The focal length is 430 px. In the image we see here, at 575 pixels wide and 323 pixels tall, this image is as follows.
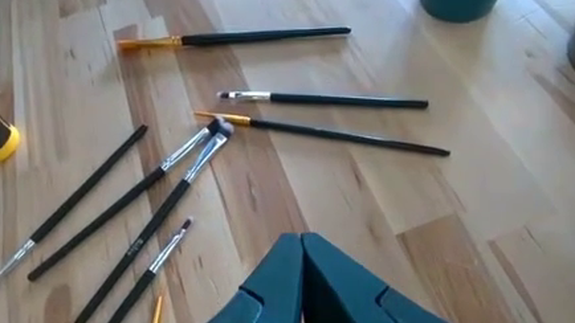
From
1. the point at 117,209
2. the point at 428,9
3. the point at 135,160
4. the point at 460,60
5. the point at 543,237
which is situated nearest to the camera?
the point at 543,237

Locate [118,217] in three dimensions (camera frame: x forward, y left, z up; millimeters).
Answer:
(266, 107, -36)

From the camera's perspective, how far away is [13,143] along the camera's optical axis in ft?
0.979

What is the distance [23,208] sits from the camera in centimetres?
27.5

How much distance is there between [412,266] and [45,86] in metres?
0.300

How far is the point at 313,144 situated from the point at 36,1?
30.3 centimetres

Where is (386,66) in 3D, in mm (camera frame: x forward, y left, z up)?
(310, -69, 67)

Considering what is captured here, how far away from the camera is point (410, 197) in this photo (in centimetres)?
25.7

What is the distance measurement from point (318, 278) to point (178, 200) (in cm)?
20.0

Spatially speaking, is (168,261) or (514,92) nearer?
(168,261)

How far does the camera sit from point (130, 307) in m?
0.234

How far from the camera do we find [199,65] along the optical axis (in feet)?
1.074

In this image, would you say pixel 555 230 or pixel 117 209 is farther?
pixel 117 209

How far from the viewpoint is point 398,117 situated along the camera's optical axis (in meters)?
0.288

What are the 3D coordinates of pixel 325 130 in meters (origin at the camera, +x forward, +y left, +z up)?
(0.283, -0.024, 0.020)

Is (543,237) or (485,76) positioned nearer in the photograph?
(543,237)

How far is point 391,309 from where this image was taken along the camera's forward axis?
66mm

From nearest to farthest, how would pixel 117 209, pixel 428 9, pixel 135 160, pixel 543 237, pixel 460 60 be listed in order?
pixel 543 237 → pixel 117 209 → pixel 135 160 → pixel 460 60 → pixel 428 9

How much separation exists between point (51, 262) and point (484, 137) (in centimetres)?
27.8

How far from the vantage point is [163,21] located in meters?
0.357

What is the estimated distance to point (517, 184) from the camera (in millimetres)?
256

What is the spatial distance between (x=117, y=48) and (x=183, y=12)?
6.3cm

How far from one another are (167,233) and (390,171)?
14.2 centimetres
